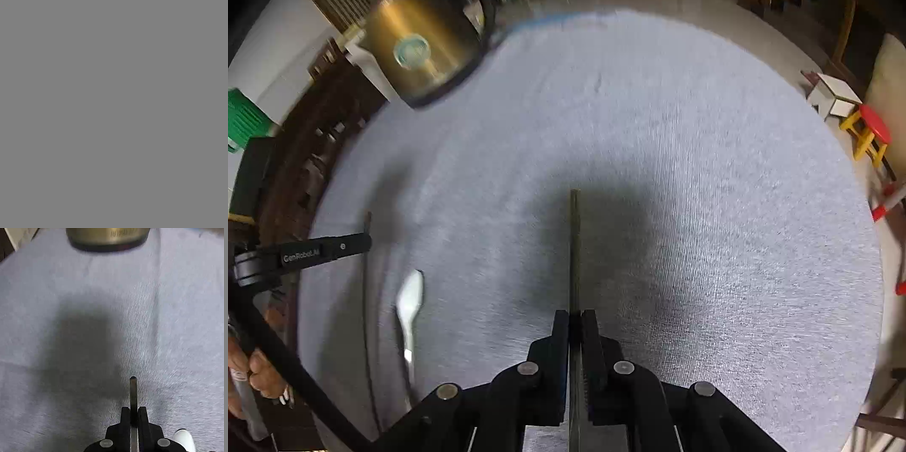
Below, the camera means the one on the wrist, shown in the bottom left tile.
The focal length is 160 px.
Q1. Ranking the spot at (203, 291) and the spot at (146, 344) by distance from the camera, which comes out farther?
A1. the spot at (203, 291)

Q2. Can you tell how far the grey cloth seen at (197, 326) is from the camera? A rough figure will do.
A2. 8 inches

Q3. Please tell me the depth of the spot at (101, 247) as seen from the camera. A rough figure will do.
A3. 10 inches

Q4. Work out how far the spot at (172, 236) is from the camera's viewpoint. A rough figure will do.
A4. 12 inches

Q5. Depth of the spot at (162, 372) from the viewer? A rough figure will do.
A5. 7 inches

